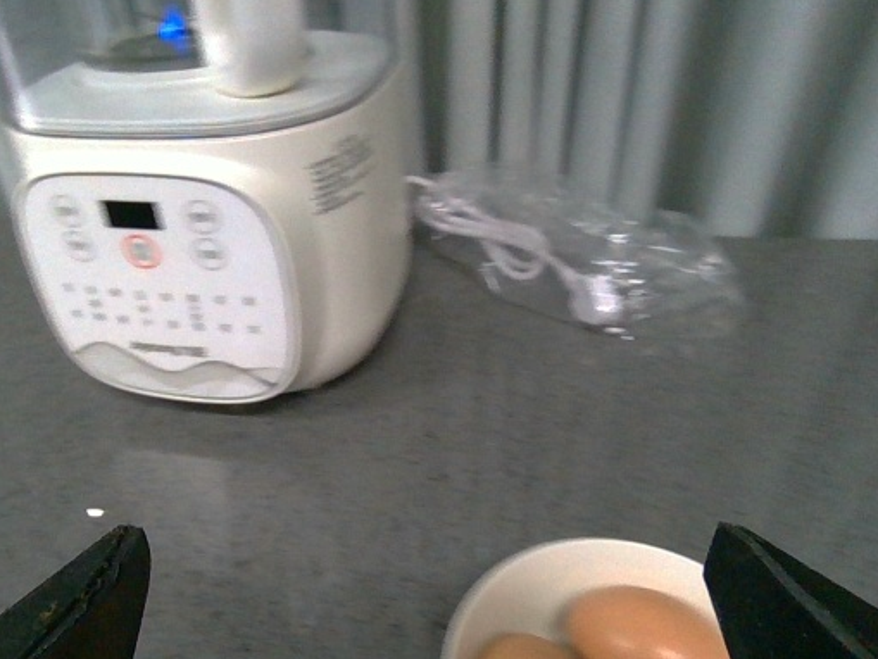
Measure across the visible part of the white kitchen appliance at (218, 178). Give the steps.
Physical size ≈ 20.7 cm
Edges: (15, 191), (403, 168)
Size in pixels = √((403 - 15)² + (191 - 168)²) = 389 px
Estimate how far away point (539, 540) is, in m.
0.321
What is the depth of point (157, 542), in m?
0.339
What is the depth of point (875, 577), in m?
0.292
